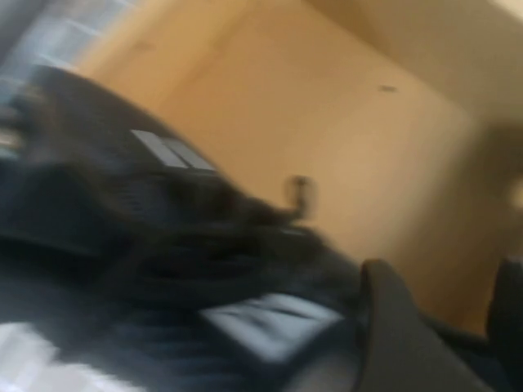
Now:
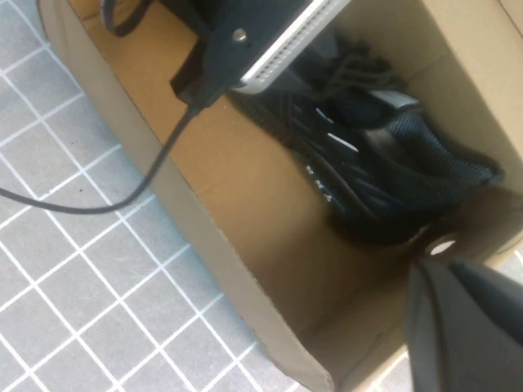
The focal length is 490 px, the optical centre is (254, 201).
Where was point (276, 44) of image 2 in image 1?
moved
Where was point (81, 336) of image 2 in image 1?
out of view
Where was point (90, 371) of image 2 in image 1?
out of view
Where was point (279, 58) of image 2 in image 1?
moved
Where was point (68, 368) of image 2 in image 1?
out of view
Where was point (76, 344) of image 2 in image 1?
out of view
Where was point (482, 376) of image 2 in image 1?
on the gripper
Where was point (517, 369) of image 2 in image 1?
on the gripper
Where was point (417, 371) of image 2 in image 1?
on the gripper
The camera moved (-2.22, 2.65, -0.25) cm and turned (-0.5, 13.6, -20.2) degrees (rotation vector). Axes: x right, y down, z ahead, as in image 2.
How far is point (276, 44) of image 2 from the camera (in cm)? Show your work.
Same point in image 1: it moved, so can't triangulate
Depth by eye ~ 19.8 cm
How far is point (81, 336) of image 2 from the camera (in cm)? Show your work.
Same point in image 1: out of view, so can't triangulate
Depth by eye ~ 36.8 cm
